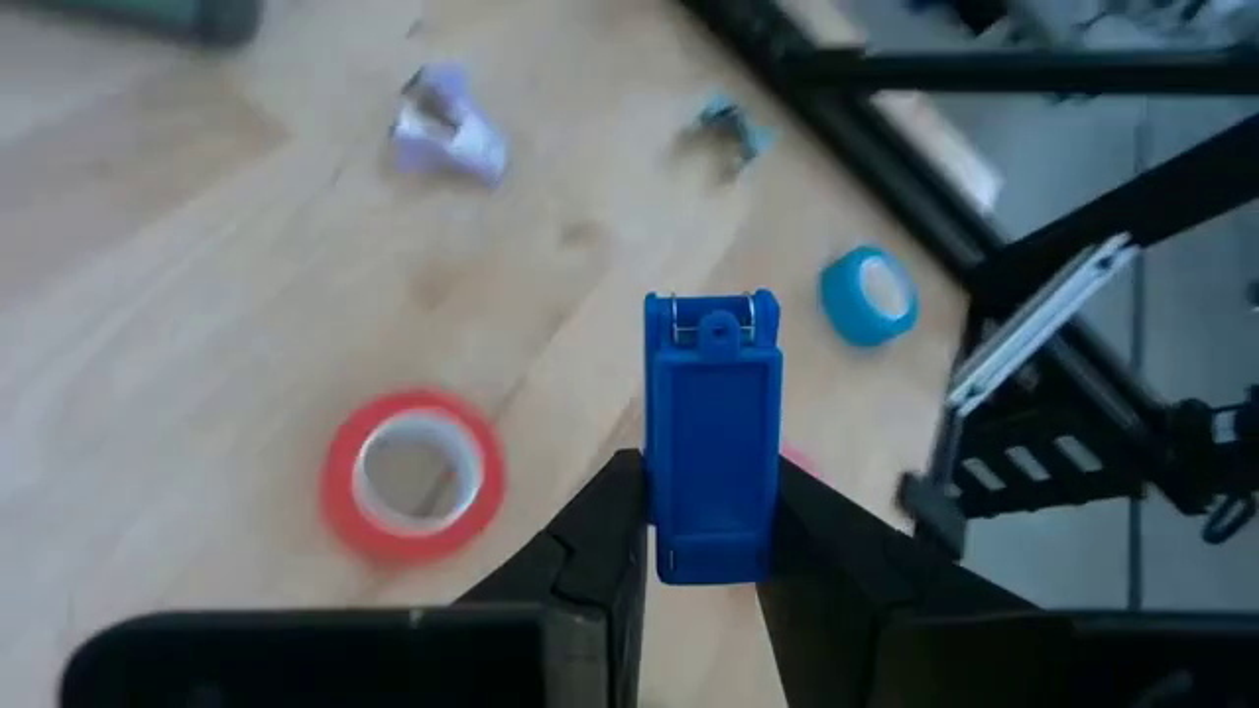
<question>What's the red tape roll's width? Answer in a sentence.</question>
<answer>That'd be about 5.9 cm.</answer>
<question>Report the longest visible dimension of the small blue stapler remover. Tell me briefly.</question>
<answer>3.9 cm end to end.</answer>
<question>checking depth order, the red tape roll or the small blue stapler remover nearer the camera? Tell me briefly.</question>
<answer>Going with the small blue stapler remover.</answer>
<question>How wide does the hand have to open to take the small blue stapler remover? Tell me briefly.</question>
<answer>About 1.7 cm, judging by the image.</answer>
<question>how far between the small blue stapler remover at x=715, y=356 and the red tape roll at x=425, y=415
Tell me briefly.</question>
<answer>Roughly 17.1 cm.</answer>
